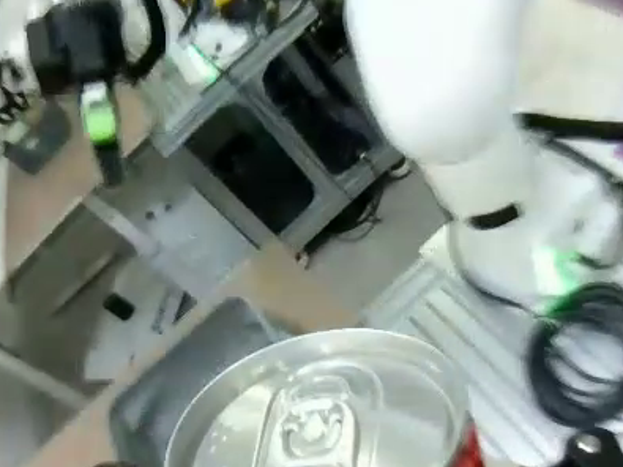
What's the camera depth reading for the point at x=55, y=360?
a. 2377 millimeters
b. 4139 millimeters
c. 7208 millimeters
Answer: a
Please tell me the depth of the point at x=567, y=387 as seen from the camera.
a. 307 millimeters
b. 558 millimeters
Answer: b
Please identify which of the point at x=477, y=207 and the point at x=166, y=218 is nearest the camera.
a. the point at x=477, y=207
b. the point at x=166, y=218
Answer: a
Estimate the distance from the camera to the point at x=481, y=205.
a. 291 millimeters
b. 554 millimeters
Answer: b
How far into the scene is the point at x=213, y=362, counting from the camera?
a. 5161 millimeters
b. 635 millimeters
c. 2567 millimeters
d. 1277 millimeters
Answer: b
